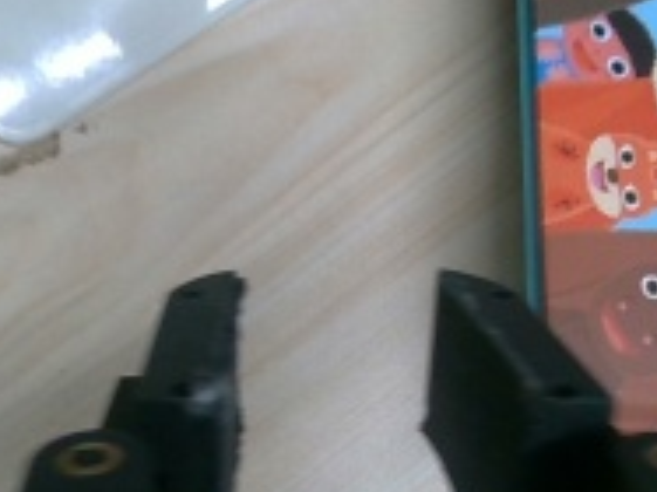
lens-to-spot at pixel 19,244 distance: 18 cm
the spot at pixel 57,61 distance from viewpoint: 19 cm
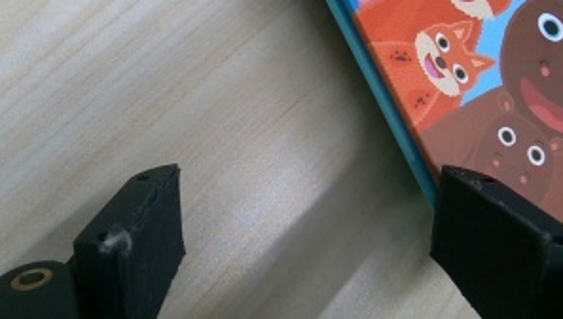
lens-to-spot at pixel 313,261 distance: 12 cm
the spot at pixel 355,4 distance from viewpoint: 13 cm
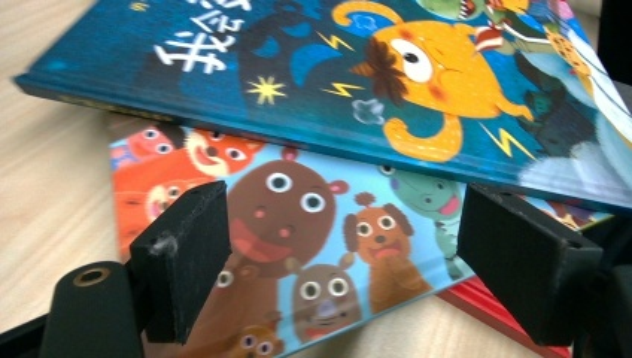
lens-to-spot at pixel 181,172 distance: 13 cm
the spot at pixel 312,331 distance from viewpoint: 10 cm
